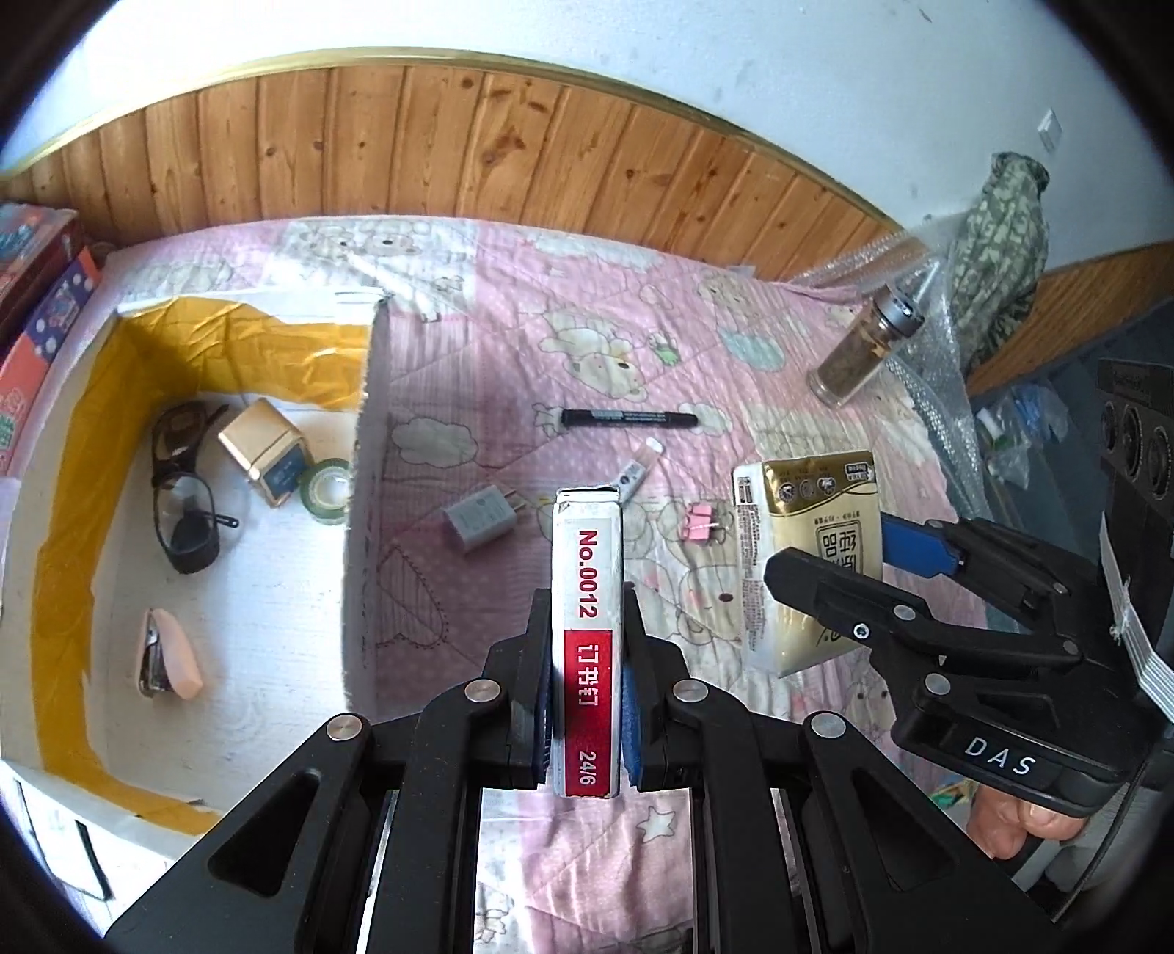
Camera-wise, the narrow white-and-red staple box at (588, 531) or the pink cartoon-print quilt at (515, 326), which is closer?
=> the narrow white-and-red staple box
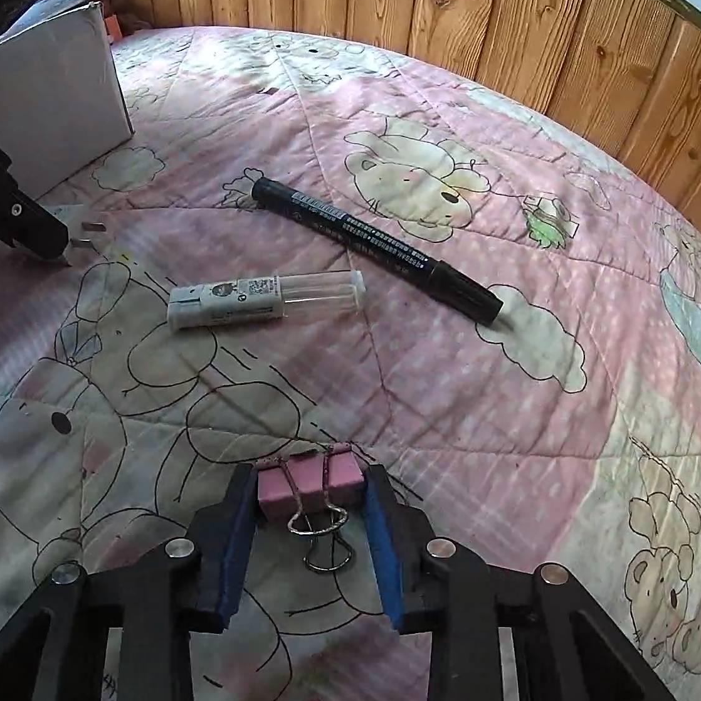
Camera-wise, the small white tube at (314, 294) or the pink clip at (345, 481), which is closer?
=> the pink clip
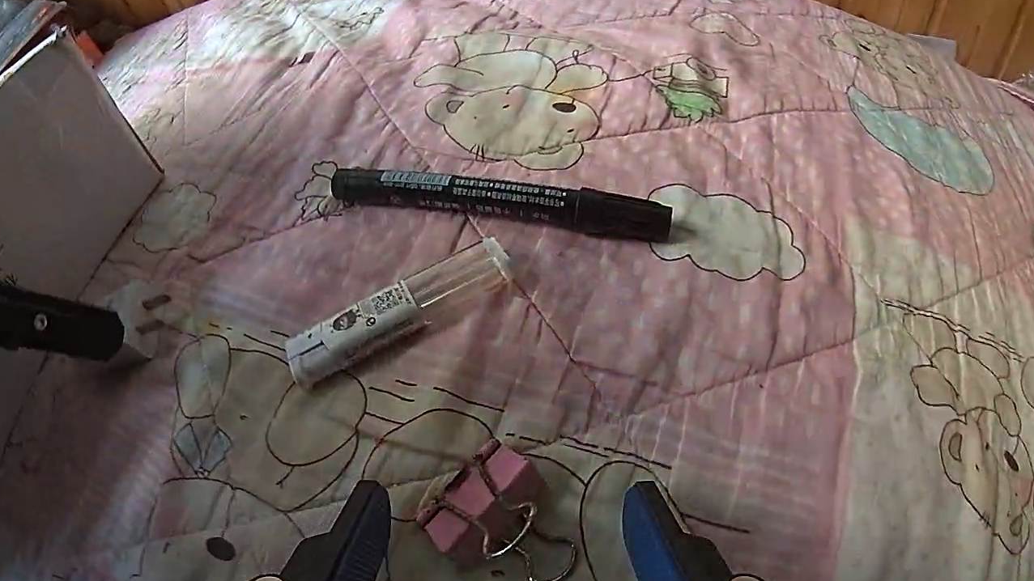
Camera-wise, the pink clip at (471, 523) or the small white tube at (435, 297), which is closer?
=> the pink clip
